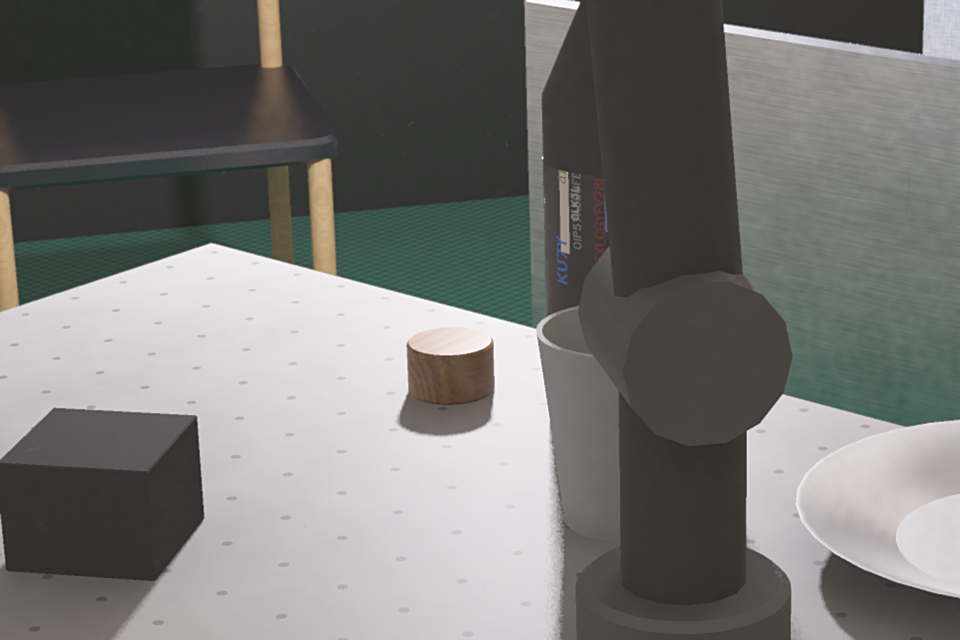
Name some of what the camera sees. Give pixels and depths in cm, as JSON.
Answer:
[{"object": "cylinder", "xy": [450, 365], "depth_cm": 143.4}]

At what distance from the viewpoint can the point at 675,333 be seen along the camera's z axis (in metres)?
1.05

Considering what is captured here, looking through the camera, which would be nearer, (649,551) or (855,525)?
(649,551)

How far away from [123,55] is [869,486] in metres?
2.97

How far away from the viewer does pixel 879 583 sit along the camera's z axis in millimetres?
1202

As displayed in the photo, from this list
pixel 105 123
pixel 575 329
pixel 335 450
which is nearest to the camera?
pixel 575 329

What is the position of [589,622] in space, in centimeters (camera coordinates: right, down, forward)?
(4.9, 13.5, 111.6)

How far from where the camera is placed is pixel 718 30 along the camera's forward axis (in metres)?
1.03

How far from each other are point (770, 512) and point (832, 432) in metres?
0.12

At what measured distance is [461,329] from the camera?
1.48 metres

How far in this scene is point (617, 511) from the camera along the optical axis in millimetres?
1249

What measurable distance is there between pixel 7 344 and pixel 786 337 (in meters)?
0.66

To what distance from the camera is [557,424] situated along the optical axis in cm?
124.9

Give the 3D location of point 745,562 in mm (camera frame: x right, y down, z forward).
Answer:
(119, 109, 1122)

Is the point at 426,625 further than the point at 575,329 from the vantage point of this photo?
No

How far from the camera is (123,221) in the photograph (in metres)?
4.19

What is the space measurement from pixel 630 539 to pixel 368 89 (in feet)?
10.33

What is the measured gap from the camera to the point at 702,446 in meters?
1.08
